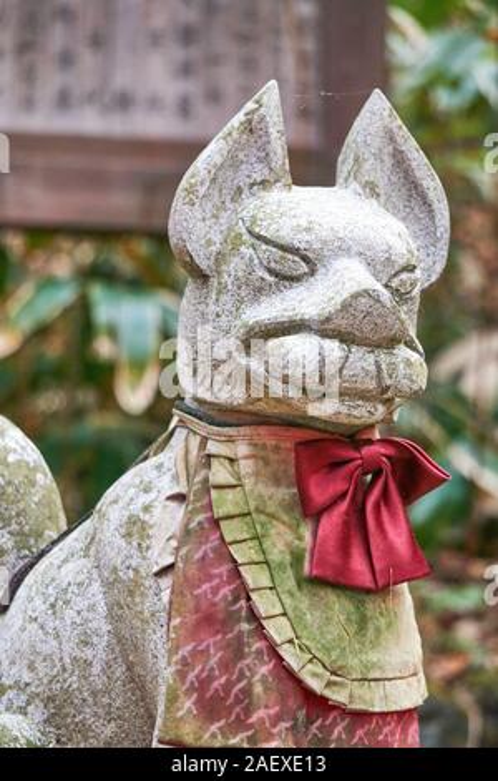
The real-world width of the bow knot at pixel <364, 509> is close to 0.1 m.
The depth of the bow knot at pixel <364, 509> is 1.5 m.
Looking through the camera, the green fabric bib at pixel <301, 605> is about 1.4 m away.
